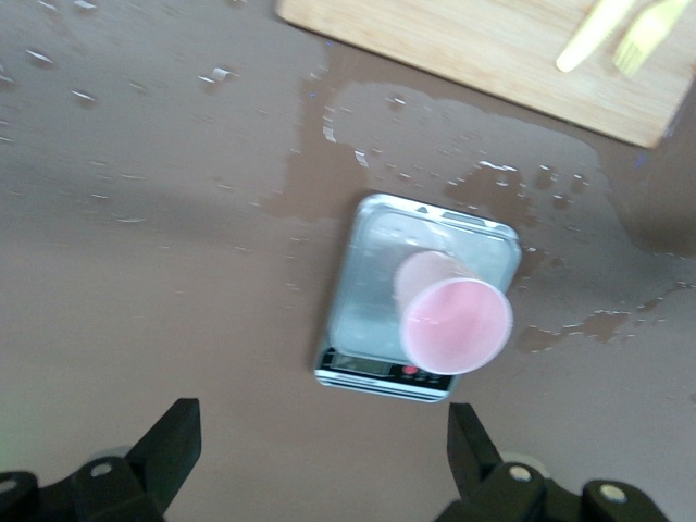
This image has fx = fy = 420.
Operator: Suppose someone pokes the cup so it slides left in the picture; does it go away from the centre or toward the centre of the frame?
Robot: toward the centre
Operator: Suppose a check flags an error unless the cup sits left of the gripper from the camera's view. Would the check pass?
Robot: no
